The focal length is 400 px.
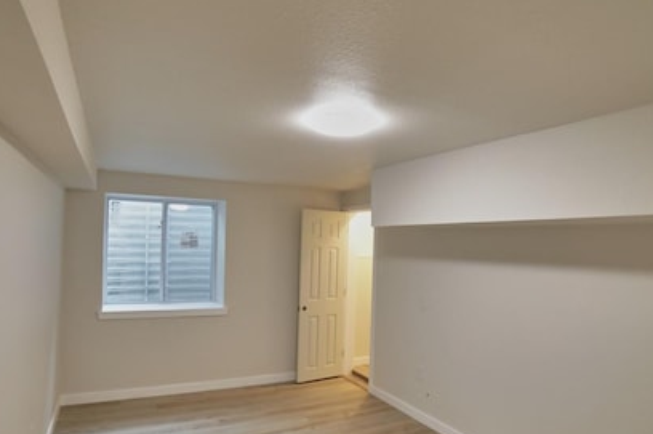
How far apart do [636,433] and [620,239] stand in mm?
1089

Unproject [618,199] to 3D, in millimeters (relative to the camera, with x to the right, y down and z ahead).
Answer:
(1472, -84, 2043)

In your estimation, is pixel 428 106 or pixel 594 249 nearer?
pixel 428 106

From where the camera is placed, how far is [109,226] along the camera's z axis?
4305 mm

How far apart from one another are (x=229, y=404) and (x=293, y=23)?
372cm

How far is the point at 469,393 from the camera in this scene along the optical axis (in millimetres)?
3221

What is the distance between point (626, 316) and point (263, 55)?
7.95ft

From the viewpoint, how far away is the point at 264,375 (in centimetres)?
459

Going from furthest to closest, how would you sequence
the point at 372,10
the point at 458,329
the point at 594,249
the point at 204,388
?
the point at 204,388 > the point at 458,329 > the point at 594,249 > the point at 372,10

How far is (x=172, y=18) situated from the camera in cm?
128

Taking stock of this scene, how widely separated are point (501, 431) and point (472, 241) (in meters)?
1.45

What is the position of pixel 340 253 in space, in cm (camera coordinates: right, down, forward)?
(17, 47, 501)

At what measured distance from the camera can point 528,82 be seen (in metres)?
1.72

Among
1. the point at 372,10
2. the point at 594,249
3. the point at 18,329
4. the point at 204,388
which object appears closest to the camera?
the point at 372,10

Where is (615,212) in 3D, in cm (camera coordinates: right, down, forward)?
(147, -2, 206)

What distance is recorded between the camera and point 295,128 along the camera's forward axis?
2.41 metres

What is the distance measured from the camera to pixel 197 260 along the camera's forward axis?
4699mm

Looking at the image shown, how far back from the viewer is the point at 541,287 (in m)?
2.79

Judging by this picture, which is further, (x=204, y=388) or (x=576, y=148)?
(x=204, y=388)

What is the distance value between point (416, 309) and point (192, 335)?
2.37 metres

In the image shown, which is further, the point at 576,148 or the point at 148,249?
the point at 148,249

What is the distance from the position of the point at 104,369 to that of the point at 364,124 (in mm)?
3548

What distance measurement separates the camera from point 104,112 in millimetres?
2224
